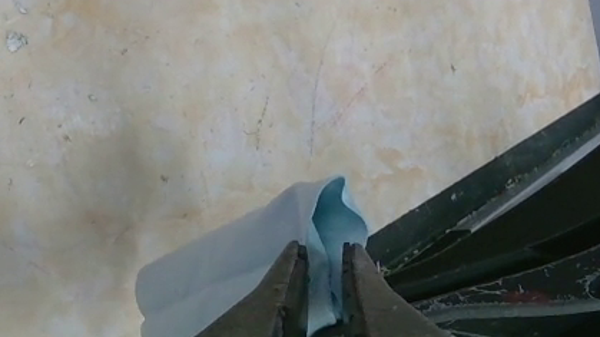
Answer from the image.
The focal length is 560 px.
* **the small light-blue cloth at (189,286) axial distance ahead of gripper:** 0.6 inches
* **the small light-blue cloth offset left or right of the jaws:** left by 1.8 inches
